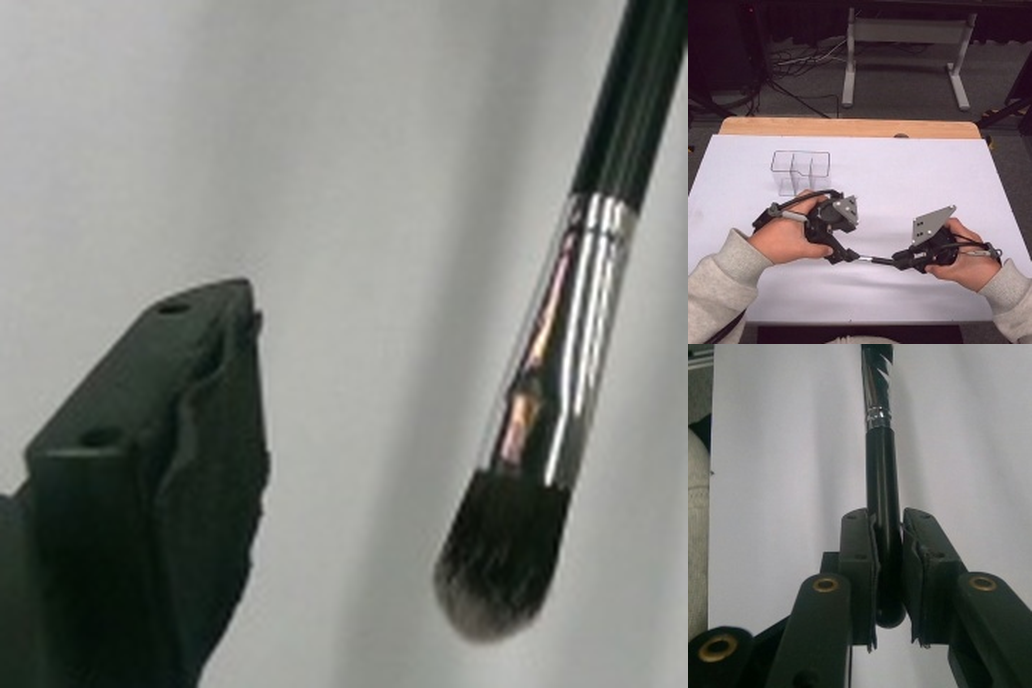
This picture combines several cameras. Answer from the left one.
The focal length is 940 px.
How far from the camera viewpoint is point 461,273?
0.211m

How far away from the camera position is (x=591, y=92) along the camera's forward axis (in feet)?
0.720

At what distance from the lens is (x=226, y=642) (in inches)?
7.64

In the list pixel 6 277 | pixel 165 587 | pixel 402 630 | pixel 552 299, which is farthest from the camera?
pixel 6 277

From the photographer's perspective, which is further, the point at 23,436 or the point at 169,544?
the point at 23,436

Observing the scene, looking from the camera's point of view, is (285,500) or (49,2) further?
(49,2)

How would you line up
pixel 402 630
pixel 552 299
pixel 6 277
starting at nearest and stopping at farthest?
pixel 552 299
pixel 402 630
pixel 6 277

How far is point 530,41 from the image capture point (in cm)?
22.4

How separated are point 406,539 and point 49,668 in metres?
0.136

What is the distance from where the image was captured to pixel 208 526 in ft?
0.290

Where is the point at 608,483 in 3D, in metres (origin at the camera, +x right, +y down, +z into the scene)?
(0.057, 0.030, 0.196)

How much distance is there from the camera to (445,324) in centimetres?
20.8

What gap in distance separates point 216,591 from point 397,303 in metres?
0.126

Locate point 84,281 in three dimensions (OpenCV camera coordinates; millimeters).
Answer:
(-57, -13, 217)

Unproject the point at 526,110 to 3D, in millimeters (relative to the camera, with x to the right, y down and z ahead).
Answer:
(44, -55, 220)

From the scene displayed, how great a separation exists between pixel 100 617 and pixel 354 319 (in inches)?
5.31

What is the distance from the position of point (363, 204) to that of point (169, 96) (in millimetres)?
52

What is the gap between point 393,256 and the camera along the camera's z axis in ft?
0.699

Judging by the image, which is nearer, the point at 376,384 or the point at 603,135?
the point at 603,135

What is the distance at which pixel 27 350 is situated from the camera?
0.701ft

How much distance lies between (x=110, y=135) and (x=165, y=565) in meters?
0.165

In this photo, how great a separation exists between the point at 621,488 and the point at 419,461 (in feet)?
0.145

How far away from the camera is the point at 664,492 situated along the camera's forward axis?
0.194 m
